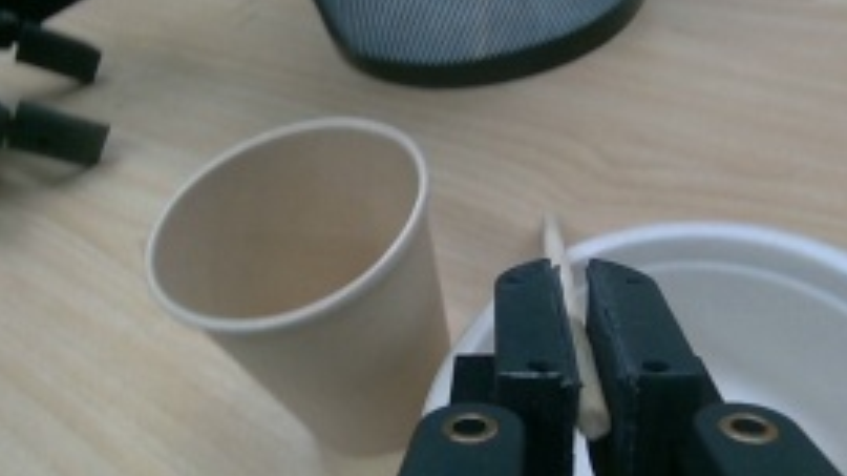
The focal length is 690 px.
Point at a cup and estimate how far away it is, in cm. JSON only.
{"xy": [288, 247], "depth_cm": 21.5}
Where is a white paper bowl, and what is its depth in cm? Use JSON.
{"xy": [820, 345], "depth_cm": 18.7}
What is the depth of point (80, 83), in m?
0.424
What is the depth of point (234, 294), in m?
0.201
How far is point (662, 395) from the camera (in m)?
0.076
